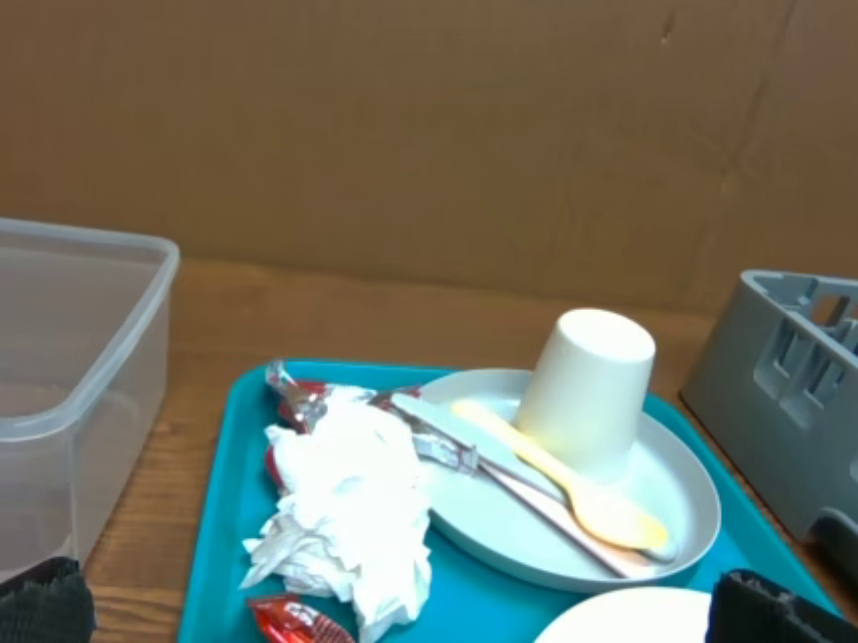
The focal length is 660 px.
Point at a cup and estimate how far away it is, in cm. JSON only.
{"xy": [589, 382], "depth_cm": 36.4}
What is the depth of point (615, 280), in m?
0.640
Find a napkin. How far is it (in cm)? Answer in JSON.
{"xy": [344, 531], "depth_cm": 27.5}
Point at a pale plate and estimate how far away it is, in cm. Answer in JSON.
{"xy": [495, 529], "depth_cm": 33.8}
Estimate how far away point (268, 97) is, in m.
0.531
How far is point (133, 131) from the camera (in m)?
0.539
